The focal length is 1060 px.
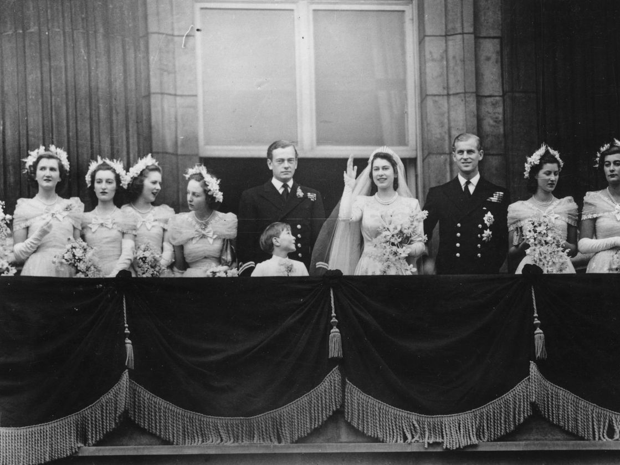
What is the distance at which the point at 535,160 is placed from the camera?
28.1 ft

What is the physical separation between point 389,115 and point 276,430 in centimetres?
310

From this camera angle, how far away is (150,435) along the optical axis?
286 inches

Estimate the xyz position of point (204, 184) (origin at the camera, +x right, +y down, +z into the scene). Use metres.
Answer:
(-0.83, -0.38, 8.31)

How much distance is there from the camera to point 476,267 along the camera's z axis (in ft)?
26.9

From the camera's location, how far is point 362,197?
840cm

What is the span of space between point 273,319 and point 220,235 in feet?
3.57

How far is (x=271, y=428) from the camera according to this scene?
729 centimetres

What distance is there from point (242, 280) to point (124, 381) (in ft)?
3.51

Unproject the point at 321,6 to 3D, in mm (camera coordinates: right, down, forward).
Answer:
(100, -1936, 9089)

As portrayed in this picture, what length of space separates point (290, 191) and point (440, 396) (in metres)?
2.11

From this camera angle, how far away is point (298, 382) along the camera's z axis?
734 cm

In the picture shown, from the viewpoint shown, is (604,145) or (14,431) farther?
(604,145)

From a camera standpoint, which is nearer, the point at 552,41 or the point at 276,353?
the point at 276,353

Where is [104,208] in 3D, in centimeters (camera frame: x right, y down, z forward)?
(-160, -19, 825)

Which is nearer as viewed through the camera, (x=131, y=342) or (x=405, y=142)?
(x=131, y=342)

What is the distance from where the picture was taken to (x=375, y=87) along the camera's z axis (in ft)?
29.8

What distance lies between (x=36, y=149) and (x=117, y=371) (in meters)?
2.30

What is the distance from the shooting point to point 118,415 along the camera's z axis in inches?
283

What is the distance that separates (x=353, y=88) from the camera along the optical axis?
902 centimetres

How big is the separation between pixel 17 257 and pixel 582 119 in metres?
4.75
